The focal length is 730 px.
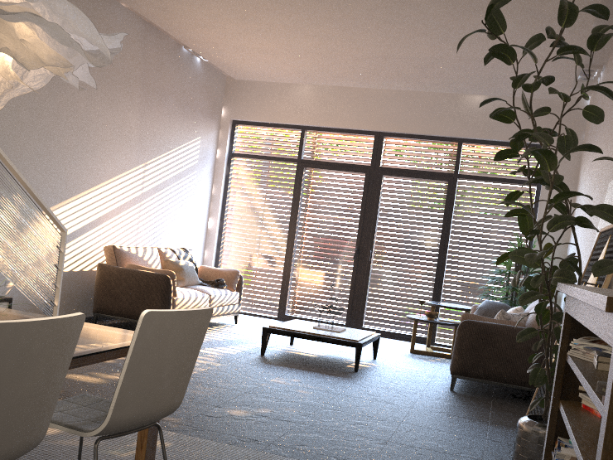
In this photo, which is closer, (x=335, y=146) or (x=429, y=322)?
(x=429, y=322)

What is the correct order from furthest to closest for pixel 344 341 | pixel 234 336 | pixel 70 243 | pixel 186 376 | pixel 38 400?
pixel 234 336
pixel 70 243
pixel 344 341
pixel 186 376
pixel 38 400

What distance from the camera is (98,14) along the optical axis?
306 inches

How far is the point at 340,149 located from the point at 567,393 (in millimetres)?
7614

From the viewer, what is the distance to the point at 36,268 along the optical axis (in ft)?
18.5

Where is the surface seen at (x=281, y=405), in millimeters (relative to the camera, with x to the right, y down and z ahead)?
(-184, 1284, 5292)

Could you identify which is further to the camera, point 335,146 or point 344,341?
point 335,146

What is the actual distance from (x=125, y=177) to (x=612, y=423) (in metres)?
7.51

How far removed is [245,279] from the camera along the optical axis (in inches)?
439

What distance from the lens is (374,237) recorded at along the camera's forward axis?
417 inches

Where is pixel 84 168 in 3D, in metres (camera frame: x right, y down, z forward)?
(-2.37, -0.65, 7.80)

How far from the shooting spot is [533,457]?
3948mm

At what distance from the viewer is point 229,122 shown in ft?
36.6

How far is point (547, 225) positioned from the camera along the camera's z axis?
12.4ft

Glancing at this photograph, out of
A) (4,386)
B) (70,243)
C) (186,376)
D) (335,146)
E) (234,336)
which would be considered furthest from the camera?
(335,146)

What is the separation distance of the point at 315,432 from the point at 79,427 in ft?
7.90

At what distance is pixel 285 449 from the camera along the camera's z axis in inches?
165

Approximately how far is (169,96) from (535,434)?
272 inches

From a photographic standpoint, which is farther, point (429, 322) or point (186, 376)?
point (429, 322)

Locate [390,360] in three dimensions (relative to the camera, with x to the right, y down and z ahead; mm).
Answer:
(951, 1482, 8259)

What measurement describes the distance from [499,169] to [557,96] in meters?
1.27

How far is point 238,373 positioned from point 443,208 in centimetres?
507

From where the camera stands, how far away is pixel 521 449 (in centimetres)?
402
